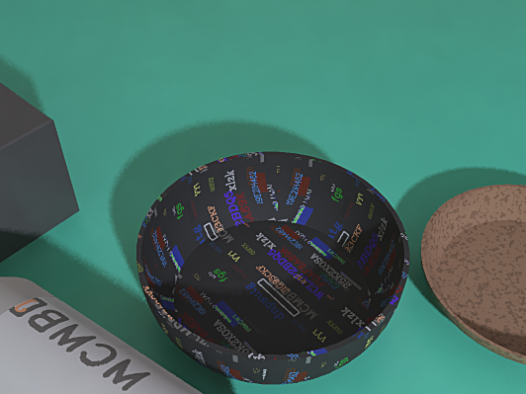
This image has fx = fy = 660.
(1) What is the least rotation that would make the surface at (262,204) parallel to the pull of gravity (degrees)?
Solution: roughly 28°
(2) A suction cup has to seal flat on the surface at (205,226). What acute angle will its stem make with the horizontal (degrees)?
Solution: roughly 31°
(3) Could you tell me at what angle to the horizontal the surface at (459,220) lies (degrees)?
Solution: roughly 47°
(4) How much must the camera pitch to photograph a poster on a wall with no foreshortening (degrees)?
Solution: roughly 45°
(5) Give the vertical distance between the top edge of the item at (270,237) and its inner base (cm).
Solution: roughly 3.4 centimeters
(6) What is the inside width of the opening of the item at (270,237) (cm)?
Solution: roughly 10.6 centimeters
